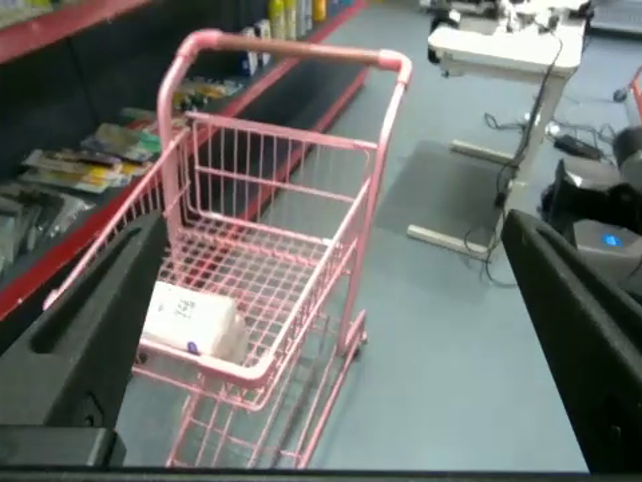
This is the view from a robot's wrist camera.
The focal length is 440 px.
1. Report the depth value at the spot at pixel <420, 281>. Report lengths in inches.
59.0 inches
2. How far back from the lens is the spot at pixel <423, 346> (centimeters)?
133.1 centimeters
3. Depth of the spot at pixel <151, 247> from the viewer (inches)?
4.8 inches
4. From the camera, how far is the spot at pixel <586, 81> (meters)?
2.535 meters
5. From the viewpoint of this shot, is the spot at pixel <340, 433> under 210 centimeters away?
yes
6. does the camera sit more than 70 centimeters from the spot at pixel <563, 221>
yes
